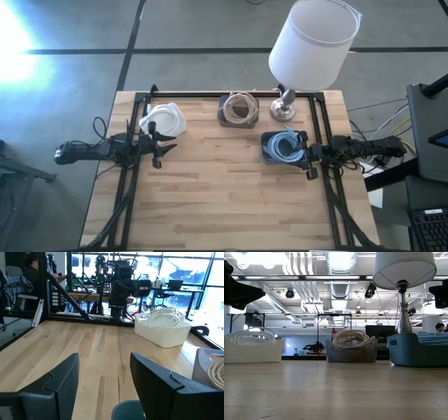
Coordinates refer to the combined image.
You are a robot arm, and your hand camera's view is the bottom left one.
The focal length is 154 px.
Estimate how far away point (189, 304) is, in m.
3.732
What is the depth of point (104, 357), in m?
0.476
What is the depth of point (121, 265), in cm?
58.3
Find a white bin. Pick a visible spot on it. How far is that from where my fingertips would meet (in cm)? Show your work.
Where the fingertips would meet: at (108, 361), depth ≈ 10.9 cm
White bin: at (163, 325), depth ≈ 58.1 cm
Forward = object depth - fingertip depth = 58.1 - 10.9 = 47.2 cm
Right of the fingertips ≈ 25.5 cm
Down from the fingertips ≈ -5.7 cm
Total distance = √(forward² + right² + down²) = √(47.2² + 25.5² + (-5.7)²) = 53.9 cm
